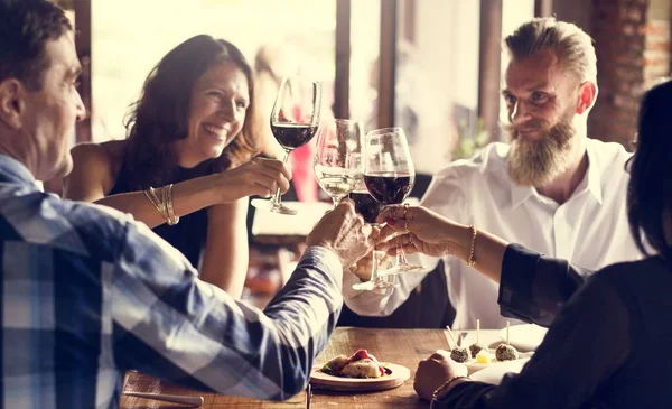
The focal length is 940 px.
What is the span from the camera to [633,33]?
502cm

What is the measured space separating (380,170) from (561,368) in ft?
2.37

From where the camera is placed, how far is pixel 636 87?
194 inches

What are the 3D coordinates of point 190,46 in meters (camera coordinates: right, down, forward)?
(-0.44, -0.47, 2.82)

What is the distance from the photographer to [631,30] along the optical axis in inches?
199

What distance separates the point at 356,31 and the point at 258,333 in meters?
5.03

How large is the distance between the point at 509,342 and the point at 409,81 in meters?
4.41

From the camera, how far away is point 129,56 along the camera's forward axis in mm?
6117

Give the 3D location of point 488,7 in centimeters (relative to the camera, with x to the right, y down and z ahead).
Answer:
(96, -123, 588)

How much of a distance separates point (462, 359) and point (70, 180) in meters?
1.32

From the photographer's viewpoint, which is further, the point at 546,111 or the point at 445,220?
the point at 546,111

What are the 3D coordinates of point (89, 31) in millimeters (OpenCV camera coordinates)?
(-1508, -1054, 5734)

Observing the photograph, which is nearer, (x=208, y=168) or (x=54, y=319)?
(x=54, y=319)

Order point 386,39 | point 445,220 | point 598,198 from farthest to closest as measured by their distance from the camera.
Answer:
point 386,39
point 598,198
point 445,220

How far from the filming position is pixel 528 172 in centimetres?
272

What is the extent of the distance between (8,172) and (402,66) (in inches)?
209

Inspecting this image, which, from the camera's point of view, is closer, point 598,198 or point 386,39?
point 598,198

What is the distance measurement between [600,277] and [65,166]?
0.80m

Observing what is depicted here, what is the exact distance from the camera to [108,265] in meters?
1.21

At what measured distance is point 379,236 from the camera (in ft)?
6.98

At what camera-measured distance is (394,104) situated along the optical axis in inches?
239

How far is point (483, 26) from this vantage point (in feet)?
19.3

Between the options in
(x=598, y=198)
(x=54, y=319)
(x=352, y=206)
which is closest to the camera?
(x=54, y=319)
